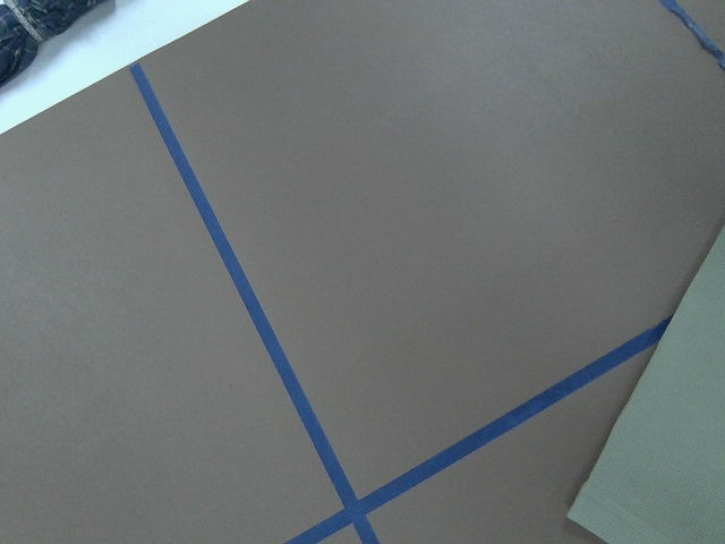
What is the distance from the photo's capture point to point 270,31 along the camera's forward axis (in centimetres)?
44.5

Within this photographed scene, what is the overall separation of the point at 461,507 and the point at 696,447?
0.507ft

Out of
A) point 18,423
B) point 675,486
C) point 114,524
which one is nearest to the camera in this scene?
point 675,486

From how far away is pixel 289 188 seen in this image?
40.8 centimetres

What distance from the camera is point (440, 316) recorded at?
37.2 cm

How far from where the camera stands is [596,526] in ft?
1.081

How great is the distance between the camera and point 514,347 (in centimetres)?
36.2

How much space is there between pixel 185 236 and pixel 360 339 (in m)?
0.158

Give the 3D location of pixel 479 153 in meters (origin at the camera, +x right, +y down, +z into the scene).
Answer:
(0.089, -0.092, 0.400)

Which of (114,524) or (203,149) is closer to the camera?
(114,524)

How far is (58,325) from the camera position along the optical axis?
39.6 centimetres

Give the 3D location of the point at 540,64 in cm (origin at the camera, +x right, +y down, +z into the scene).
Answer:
(14.0, -16.6, 41.5)

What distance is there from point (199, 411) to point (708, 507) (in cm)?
33.7

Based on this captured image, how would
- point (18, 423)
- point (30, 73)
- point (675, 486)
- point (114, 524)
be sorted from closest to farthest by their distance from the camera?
point (675, 486)
point (114, 524)
point (18, 423)
point (30, 73)

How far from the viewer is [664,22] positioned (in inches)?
16.29

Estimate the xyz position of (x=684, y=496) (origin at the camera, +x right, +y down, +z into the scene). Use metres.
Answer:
(0.202, 0.140, 0.330)

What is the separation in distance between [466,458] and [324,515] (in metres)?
0.100

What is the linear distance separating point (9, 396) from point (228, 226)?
20.2 cm

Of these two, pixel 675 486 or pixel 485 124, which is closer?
pixel 675 486

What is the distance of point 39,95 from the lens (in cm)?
54.7

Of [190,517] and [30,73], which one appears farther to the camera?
[30,73]

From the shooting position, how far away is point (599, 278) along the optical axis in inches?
14.52

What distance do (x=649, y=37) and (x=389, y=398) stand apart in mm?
344
